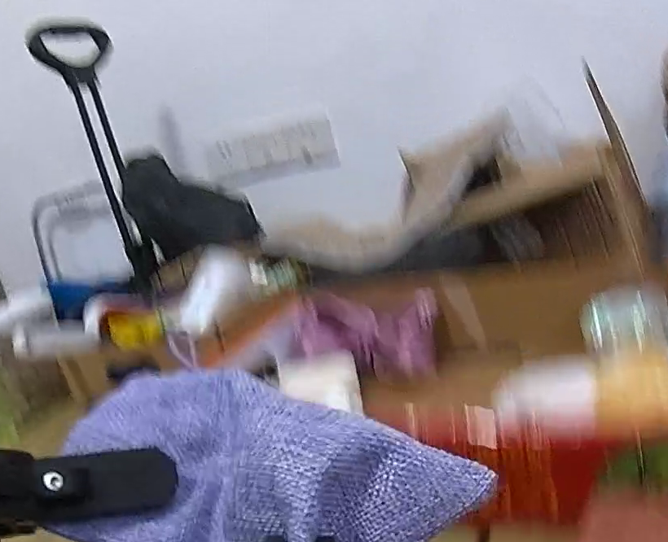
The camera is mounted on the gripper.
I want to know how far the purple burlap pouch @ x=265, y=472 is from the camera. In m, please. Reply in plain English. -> 0.144 meters from the camera.
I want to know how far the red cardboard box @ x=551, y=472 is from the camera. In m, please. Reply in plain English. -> Estimated at 0.249 meters.
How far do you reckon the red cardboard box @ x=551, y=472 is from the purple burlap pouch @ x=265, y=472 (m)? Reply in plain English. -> Around 0.160 meters.
